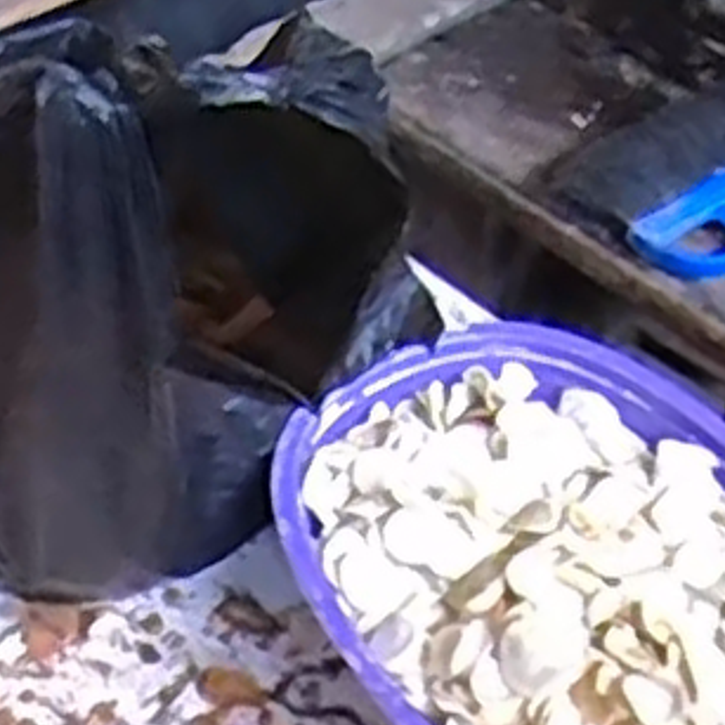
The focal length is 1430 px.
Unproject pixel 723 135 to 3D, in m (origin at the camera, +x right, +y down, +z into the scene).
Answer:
(0.226, -0.141, 0.881)

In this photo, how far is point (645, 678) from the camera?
1.881ft

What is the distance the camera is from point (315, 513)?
0.658 meters

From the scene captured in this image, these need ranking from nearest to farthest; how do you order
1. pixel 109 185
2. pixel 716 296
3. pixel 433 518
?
pixel 109 185, pixel 433 518, pixel 716 296

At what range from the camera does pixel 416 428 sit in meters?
0.682

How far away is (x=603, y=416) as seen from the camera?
0.703 meters

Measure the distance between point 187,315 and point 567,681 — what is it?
0.289 m

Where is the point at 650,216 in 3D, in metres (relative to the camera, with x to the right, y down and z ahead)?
(0.171, -0.087, 0.840)

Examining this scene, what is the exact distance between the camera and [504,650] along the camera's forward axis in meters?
0.586

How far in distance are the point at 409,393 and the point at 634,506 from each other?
12.8 centimetres

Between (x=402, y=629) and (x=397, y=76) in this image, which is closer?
(x=402, y=629)

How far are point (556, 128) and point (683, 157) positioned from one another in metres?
0.100

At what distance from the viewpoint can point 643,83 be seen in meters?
0.962

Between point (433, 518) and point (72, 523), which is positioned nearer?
point (72, 523)

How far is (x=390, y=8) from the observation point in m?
1.035

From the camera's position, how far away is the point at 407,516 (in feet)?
2.091

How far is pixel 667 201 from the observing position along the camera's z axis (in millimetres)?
846

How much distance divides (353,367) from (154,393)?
75 mm

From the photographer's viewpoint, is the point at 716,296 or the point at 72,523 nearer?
the point at 72,523

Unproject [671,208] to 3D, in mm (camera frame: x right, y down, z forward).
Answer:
(184, -91, 843)

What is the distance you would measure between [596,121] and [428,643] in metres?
0.451

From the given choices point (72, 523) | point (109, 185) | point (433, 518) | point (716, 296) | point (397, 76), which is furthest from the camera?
point (397, 76)

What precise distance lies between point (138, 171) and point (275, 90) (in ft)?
0.173
